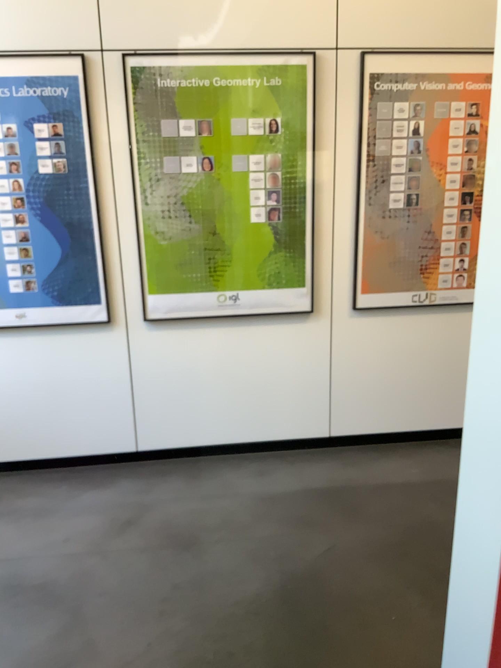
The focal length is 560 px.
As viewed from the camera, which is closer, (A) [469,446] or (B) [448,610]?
(A) [469,446]

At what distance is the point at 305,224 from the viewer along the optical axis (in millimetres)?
2926

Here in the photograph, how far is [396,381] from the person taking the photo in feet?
10.7

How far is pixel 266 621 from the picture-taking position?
207cm

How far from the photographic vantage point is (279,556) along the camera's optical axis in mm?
2406

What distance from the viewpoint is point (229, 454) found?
3178mm

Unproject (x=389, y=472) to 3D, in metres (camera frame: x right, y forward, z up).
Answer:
(0.76, 3.06, -0.79)

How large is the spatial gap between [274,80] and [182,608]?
7.80ft

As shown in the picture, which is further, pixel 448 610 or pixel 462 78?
pixel 462 78

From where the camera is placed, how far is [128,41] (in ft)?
8.64

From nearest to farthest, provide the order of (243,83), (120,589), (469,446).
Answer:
(469,446) → (120,589) → (243,83)

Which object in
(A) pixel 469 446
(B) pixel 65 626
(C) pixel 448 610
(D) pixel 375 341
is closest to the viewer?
(A) pixel 469 446

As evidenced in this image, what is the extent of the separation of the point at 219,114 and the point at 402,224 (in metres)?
1.11

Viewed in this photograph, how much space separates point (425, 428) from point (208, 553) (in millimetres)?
1601

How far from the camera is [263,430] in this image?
323 centimetres

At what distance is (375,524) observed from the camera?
103 inches

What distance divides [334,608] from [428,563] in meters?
0.48

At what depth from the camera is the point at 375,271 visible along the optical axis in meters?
3.05

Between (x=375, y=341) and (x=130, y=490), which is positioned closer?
(x=130, y=490)

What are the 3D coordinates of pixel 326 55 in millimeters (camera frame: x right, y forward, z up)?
(374, 2744, 1324)

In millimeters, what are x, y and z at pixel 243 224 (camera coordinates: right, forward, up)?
(-35, 2898, 526)

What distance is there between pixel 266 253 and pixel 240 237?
0.53 ft

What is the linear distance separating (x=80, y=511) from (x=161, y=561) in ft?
5.45
